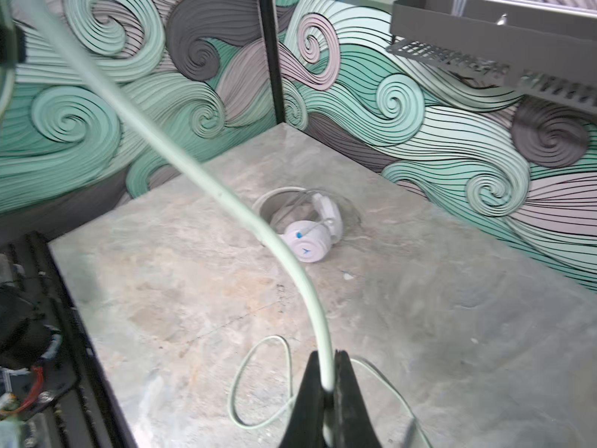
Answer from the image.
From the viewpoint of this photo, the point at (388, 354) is 16.5 in away.
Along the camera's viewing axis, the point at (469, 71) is 12.7 in out.
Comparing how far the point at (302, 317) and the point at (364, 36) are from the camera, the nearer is the point at (302, 317).
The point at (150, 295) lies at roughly 21.2 in from the camera.
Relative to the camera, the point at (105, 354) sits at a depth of 18.6 in.
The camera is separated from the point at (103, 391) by 17.5 in.
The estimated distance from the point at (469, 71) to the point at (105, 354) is 28.0 in.
